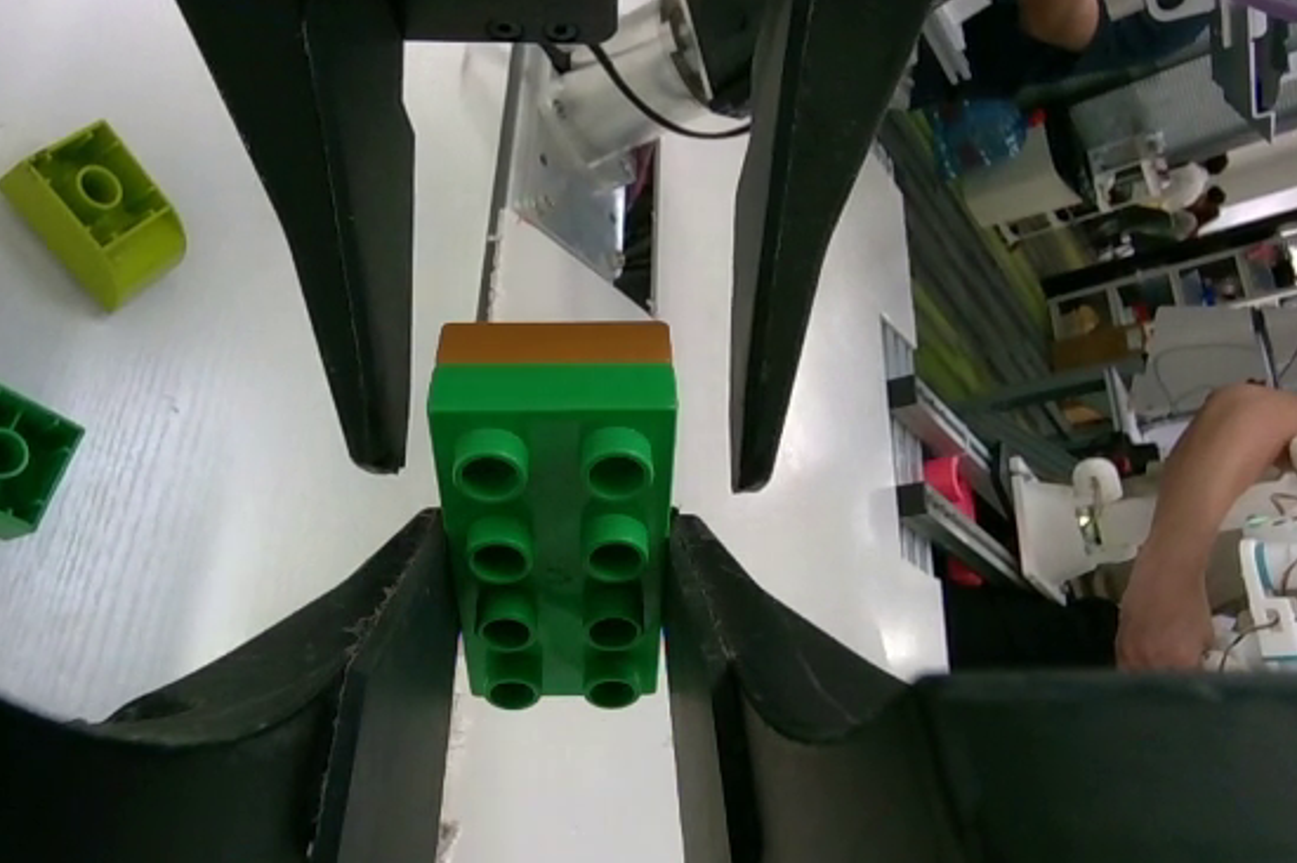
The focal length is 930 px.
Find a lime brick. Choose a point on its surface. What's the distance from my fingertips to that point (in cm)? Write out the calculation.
Where the fingertips would meet: pixel (561, 536), depth ≈ 14.9 cm
Lime brick: pixel (83, 194), depth ≈ 26.7 cm
Ahead = object depth - fingertip depth = 26.7 - 14.9 = 11.8 cm
Right of the fingertips ≈ -14.5 cm
Down from the fingertips ≈ -8.5 cm
Distance = √(ahead² + right² + down²) = √(11.8² + (-14.5)² + (-8.5)²) = 20.5 cm
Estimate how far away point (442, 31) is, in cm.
16.1
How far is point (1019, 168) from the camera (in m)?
4.177
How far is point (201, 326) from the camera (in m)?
0.313
